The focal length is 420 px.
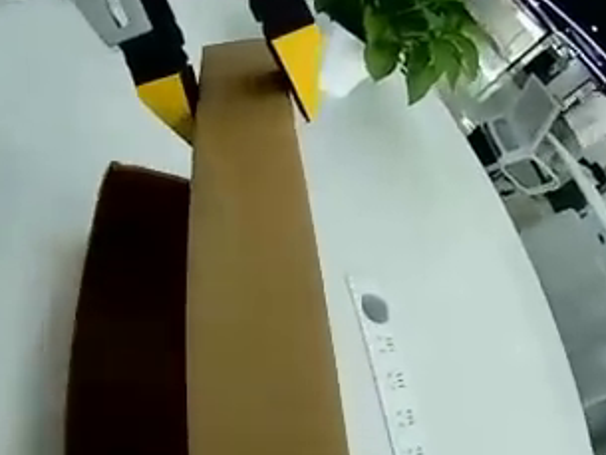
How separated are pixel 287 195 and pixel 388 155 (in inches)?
21.79

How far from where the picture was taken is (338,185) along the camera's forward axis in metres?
0.549

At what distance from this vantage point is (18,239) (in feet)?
0.981

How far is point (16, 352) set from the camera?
9.71 inches

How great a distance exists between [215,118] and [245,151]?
0.098 ft

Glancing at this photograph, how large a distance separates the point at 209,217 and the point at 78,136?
13.32 inches

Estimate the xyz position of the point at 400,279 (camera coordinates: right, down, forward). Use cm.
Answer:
(12.0, 6.0, 50.2)

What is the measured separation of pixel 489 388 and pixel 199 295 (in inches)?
19.21

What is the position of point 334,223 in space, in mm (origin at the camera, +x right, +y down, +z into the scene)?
(38, -5, 500)

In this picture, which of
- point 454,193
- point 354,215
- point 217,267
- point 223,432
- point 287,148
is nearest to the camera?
point 223,432

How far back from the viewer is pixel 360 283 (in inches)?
18.20

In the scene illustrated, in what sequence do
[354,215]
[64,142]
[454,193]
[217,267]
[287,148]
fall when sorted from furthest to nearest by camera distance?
1. [454,193]
2. [354,215]
3. [64,142]
4. [287,148]
5. [217,267]

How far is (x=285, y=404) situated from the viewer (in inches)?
3.97

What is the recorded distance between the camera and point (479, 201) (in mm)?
771

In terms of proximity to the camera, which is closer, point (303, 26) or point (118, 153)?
point (303, 26)

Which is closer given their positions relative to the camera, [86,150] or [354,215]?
[86,150]

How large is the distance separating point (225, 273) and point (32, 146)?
0.357 meters

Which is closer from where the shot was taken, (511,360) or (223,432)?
(223,432)

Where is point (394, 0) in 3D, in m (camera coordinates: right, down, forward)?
(0.139, -0.343, 0.548)

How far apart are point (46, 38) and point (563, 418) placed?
3.222 feet

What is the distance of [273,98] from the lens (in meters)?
0.190

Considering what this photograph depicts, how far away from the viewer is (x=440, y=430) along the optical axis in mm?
399

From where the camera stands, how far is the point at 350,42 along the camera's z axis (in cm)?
65.2
